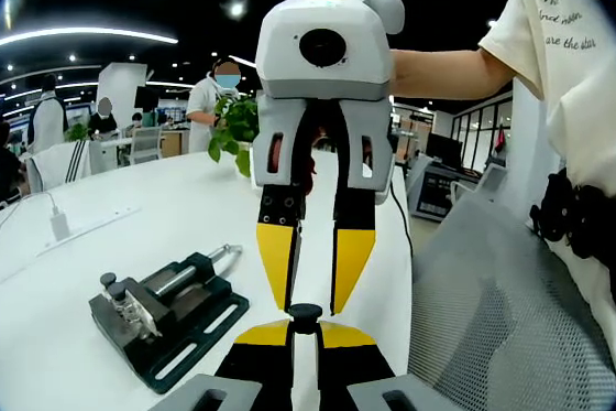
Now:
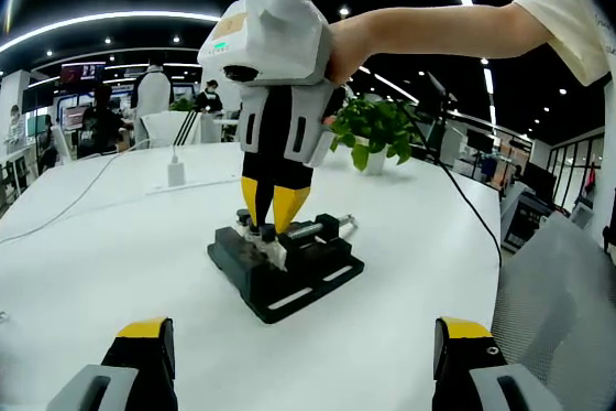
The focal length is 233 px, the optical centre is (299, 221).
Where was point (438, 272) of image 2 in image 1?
hidden
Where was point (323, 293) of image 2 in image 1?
[210, 346]
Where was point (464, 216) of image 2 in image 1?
hidden
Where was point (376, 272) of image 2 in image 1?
[264, 306]
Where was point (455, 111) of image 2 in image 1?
hidden
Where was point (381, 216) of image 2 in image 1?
hidden
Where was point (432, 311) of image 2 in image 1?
hidden
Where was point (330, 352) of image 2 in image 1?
out of view
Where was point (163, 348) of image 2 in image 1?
on the gripper
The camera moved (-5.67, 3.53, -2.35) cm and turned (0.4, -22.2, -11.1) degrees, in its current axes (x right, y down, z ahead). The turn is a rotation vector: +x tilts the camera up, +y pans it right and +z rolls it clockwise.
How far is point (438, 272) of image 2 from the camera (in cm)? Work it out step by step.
Match in image 1: hidden, so can't triangulate
Depth by eye ≈ 28.9 cm
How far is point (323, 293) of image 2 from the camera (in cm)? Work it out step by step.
Match in image 1: (210, 346)
Lens distortion: too large to triangulate
Depth by eye ≈ 23.1 cm
